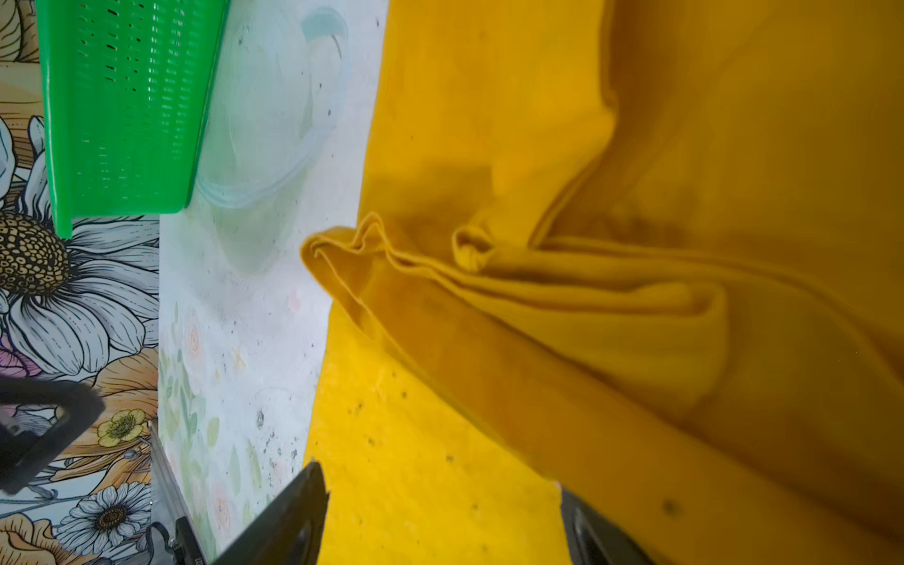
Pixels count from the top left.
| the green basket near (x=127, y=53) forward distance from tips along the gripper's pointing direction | 0.232 m |
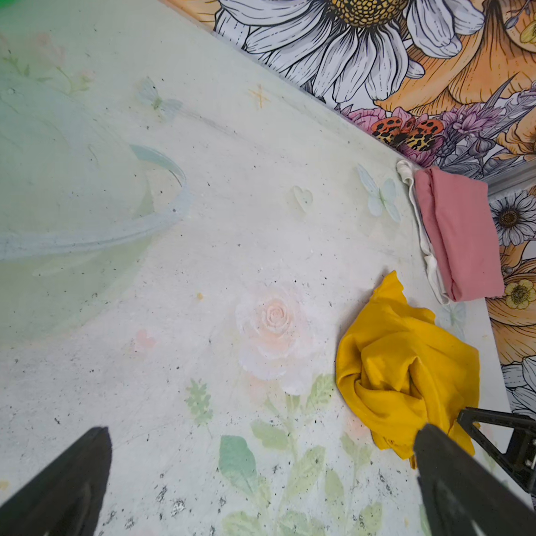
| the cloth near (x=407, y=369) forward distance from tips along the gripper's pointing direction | 0.194 m |
